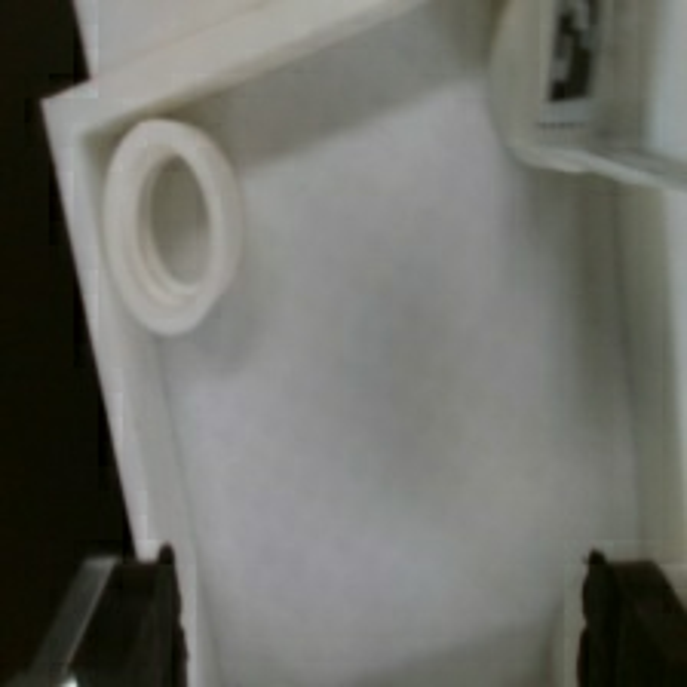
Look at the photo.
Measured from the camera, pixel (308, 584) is seventeen centimetres away.
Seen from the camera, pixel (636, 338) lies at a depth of sixteen centimetres.
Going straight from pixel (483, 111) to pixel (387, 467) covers seven centimetres.
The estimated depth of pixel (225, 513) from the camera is seventeen centimetres.
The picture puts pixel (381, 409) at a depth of sixteen centimetres.
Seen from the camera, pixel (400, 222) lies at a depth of sixteen centimetres.
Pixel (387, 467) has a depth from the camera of seventeen centimetres.
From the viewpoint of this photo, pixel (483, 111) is fifteen centimetres away.
